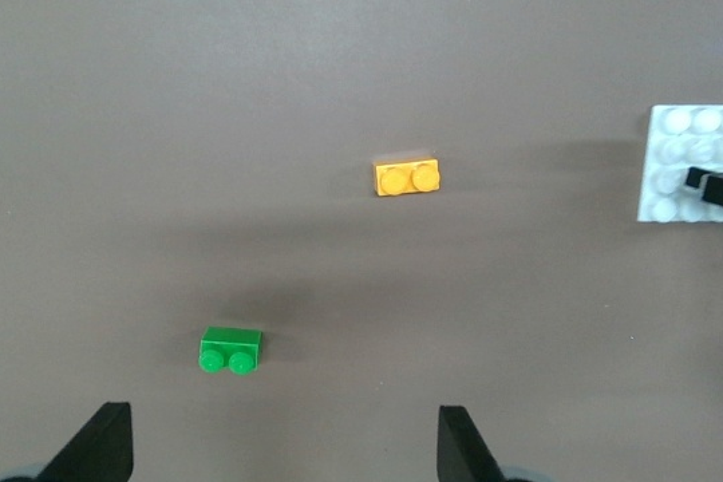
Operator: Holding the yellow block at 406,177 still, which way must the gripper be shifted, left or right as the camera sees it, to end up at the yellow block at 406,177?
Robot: right
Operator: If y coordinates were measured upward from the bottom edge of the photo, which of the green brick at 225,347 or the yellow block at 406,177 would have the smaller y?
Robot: the green brick
